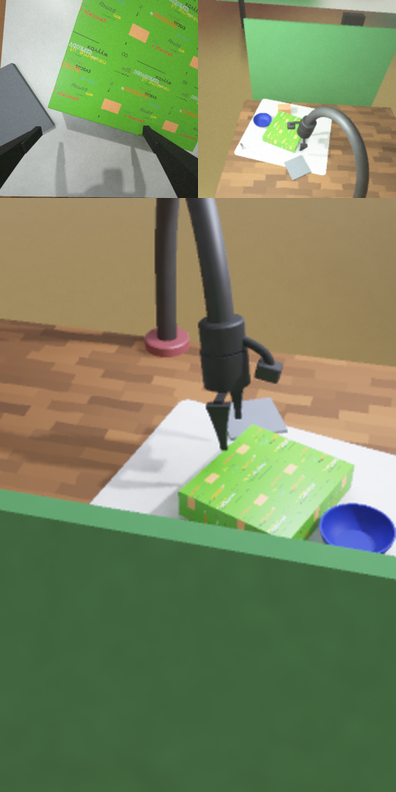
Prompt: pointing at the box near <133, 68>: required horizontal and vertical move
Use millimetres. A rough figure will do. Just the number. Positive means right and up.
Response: [47, 65]

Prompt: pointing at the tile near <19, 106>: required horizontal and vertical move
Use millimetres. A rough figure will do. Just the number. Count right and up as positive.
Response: [-104, 14]

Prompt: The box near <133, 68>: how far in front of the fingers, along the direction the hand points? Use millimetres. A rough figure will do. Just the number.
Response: 27

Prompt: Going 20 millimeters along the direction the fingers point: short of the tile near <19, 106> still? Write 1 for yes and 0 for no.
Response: 1

